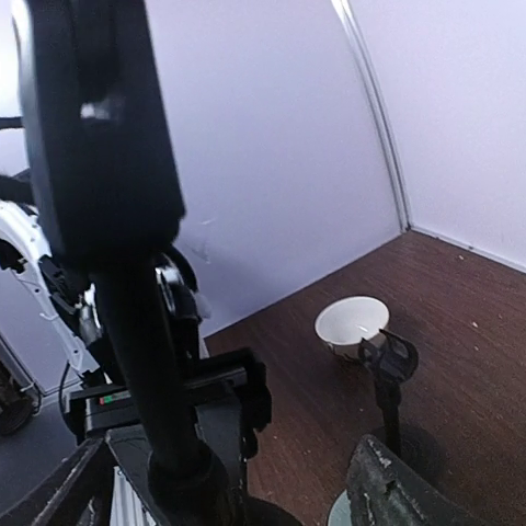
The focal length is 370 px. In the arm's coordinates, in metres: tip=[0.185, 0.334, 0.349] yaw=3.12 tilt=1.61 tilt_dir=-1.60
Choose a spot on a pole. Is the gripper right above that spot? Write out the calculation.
Pole: at (147, 361)
Going straight down, the gripper lands: below the picture
Offset right in the picture ≈ 0.001 m
Offset up in the picture ≈ -0.013 m, after correcting for the viewing angle (in raw pixels, the point is above the landing spot)
Picture right, in the arm's axes = (cos(yaw), sin(yaw)) = (cos(3.12), sin(3.12)) = (-1.000, 0.022)
Picture up, in the arm's axes = (-sin(yaw), cos(yaw)) = (-0.022, -1.000)
Move = offset right × picture right + offset up × picture up = 0.001 × (-1.000, 0.022) + (-0.013) × (-0.022, -1.000) = (-0.001, 0.013) m
New position = tip + move = (0.185, 0.334) + (-0.001, 0.013) = (0.184, 0.347) m
Length of the move = √((-0.001)² + 0.013²) = 0.013 m
Lined up (within 0.02 m)? 0.013 < 0.02, so yes
